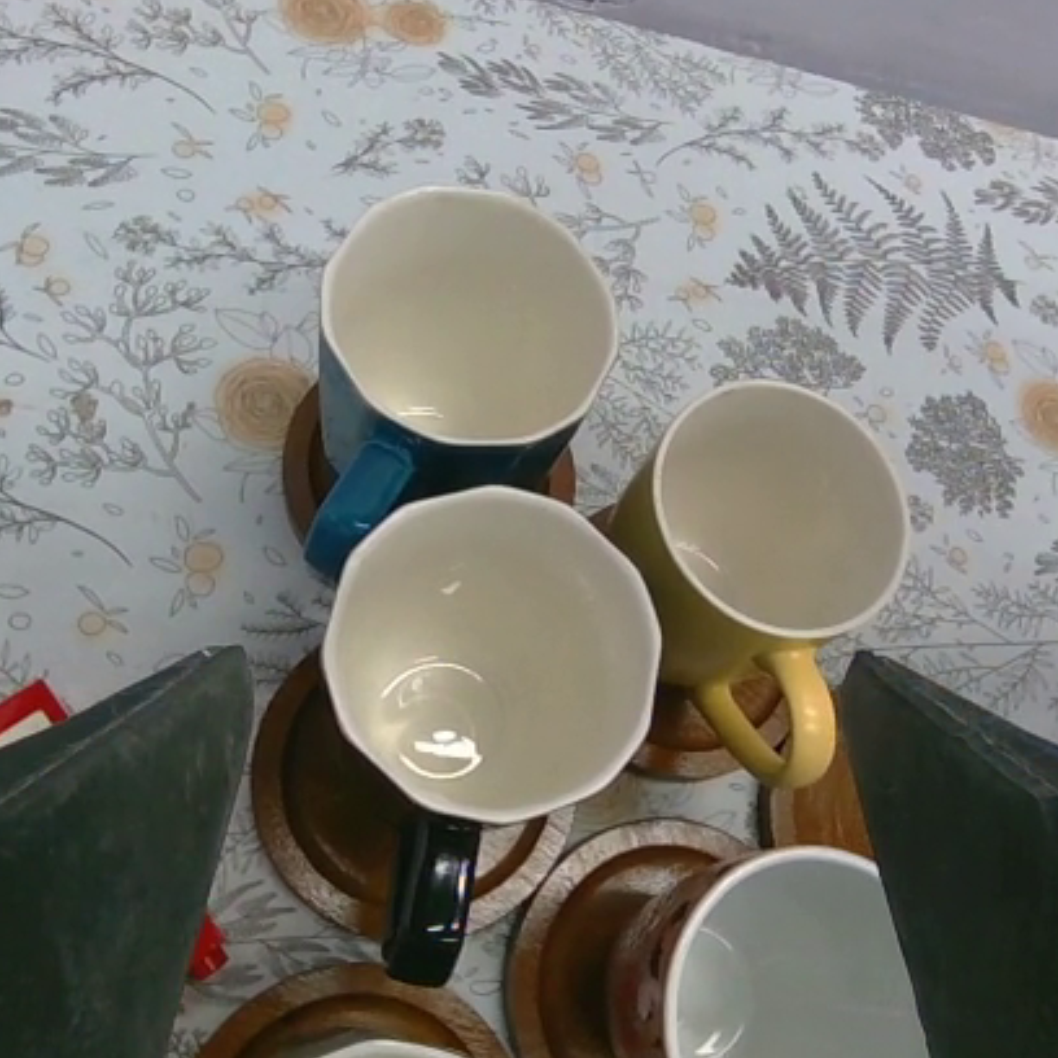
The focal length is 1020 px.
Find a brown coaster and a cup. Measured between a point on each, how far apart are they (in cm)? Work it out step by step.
Brown coaster: at (610, 875), depth ≈ 34.5 cm
Cup: at (465, 312), depth ≈ 30.9 cm
Offset in the image plane ≈ 18.8 cm
Depth offset = 34.5 - 30.9 = 3.6 cm
Straight-line distance = √(offset in the image plane² + depth offset²) = √(18.8² + 3.6²) = 19.1 cm
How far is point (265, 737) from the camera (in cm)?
33.1
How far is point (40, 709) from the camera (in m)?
0.298
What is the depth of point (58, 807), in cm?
9.3
